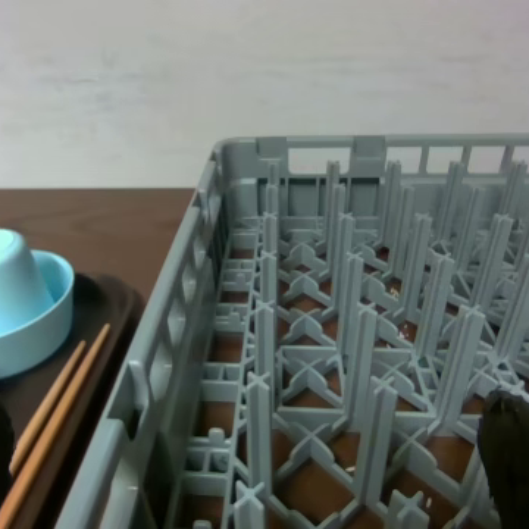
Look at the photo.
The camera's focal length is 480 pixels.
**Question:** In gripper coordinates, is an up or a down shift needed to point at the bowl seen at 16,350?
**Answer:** down

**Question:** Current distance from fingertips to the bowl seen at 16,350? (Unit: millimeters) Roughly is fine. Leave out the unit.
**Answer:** 281

